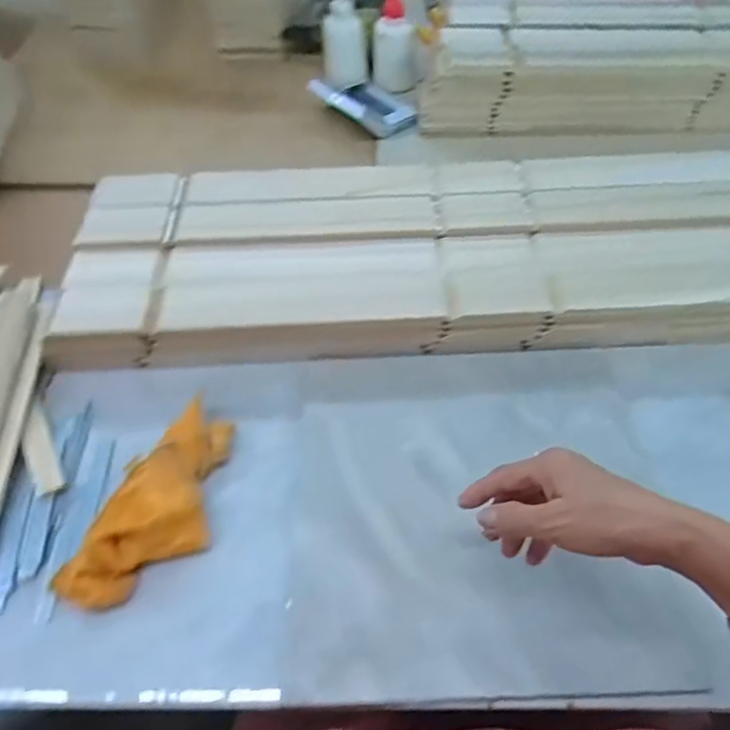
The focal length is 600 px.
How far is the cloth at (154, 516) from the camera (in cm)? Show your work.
Endpoints: (227, 420), (96, 611)
Real size ≈ 18.9 cm
Apparent size = √((227 - 96)² + (611 - 420)²) = 232 px
Depth = focal length · real size / apparent size = 600 · 18.9 / 232 = 48.9 cm
